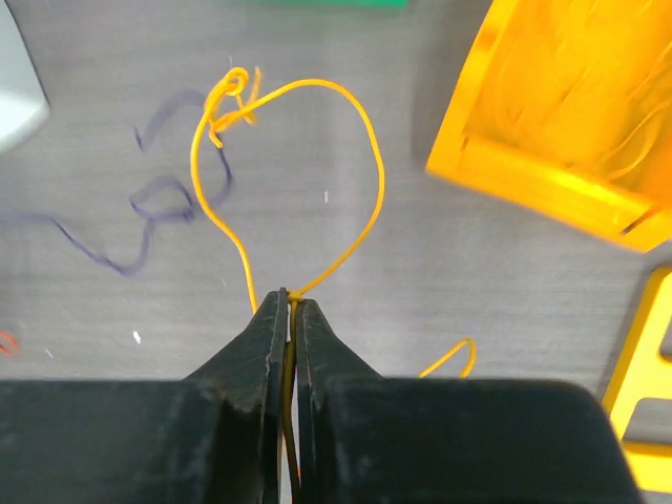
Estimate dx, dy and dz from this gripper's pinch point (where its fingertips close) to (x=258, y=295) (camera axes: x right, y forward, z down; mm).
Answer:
(-38, 157, 12)

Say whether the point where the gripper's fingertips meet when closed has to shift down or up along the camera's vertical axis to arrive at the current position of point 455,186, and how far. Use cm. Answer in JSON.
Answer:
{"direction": "up", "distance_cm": 5.7}

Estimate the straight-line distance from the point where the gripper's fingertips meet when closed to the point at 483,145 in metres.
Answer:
0.140

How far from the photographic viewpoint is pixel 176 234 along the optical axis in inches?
12.21

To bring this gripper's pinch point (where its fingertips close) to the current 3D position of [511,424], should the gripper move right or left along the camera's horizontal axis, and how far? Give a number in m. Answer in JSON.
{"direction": "right", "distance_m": 0.028}

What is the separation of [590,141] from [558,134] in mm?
17

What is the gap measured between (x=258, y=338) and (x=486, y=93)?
22.4 cm

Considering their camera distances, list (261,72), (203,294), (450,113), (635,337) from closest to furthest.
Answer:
(450,113)
(635,337)
(261,72)
(203,294)

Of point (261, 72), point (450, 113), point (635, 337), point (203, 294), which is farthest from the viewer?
point (203, 294)

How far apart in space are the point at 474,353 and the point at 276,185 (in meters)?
0.164

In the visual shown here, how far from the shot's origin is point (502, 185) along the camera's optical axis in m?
0.243

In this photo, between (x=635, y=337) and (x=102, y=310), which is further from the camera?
(x=102, y=310)

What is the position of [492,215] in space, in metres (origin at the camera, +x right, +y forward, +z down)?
(0.093, 0.279, -0.022)

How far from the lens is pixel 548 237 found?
0.903 ft

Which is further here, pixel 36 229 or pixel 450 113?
pixel 36 229

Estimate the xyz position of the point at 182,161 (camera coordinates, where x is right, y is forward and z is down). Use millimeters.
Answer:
(-106, 305, -62)

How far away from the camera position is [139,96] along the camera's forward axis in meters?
0.305

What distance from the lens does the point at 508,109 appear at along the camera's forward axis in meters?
0.268

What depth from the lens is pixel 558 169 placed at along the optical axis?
9.01 inches

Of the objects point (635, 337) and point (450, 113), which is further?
point (635, 337)

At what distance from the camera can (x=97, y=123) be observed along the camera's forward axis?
0.312 m

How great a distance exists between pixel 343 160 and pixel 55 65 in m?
0.224

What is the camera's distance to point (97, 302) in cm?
32.5

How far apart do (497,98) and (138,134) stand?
235 millimetres

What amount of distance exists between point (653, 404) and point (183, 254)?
0.305 metres

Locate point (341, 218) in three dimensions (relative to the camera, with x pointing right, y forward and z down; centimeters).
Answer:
(0.3, 29.2, -2.1)

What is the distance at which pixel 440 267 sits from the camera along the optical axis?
286 millimetres
